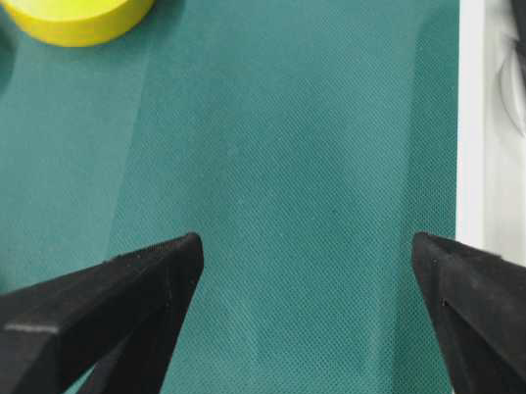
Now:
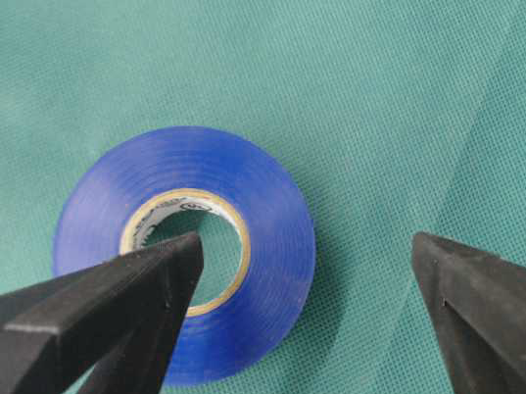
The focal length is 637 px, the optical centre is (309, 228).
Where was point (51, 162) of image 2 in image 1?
out of view
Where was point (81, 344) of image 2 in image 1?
on the gripper
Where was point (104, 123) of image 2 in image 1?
out of view
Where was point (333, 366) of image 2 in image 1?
out of view
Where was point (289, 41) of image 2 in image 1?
out of view
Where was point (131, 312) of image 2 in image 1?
on the gripper
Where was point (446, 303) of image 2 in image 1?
on the gripper
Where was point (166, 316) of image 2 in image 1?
on the gripper
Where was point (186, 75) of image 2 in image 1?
out of view
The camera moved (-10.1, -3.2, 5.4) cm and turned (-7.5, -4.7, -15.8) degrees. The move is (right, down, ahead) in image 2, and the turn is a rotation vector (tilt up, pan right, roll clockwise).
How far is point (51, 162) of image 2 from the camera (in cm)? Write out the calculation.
In image 1: out of view, so can't triangulate
Estimated depth ≈ 20.2 cm
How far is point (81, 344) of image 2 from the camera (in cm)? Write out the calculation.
In image 1: it moves with the camera, so can't triangulate
Estimated depth ≈ 9.4 cm
